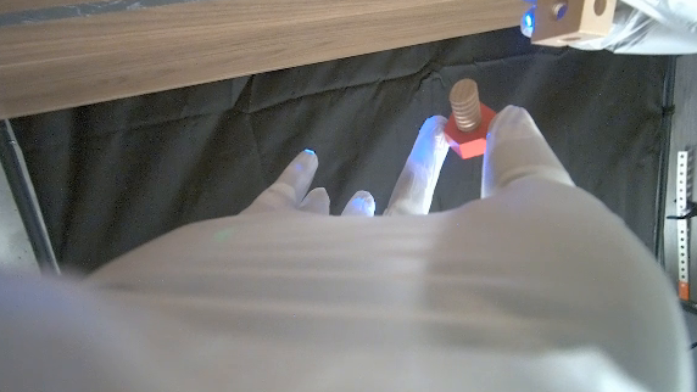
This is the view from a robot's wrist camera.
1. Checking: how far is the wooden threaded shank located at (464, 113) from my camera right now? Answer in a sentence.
The wooden threaded shank located at (464, 113) appears at a camera distance of 0.122 m.
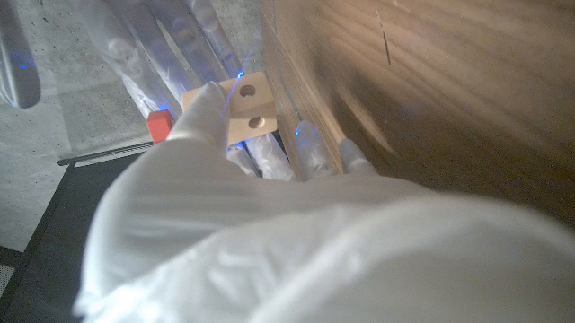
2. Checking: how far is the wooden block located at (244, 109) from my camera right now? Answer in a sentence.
The wooden block located at (244, 109) appears at a camera distance of 0.128 m.
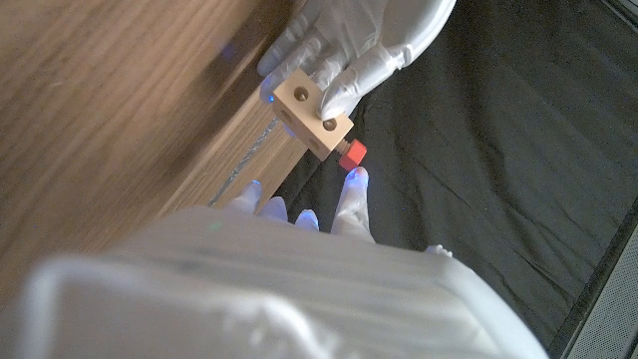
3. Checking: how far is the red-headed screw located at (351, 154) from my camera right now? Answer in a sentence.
The red-headed screw located at (351, 154) appears at a camera distance of 0.160 m.
